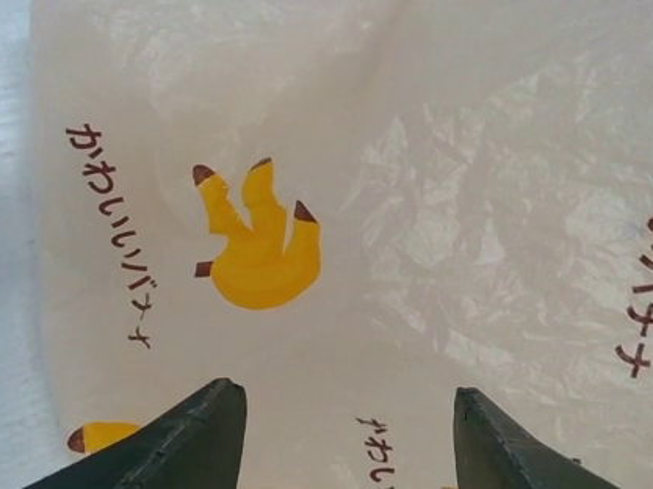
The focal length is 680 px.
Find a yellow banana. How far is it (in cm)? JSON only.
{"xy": [263, 270], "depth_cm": 20.6}
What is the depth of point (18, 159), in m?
0.248
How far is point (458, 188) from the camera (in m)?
0.184
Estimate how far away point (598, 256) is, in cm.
18.0
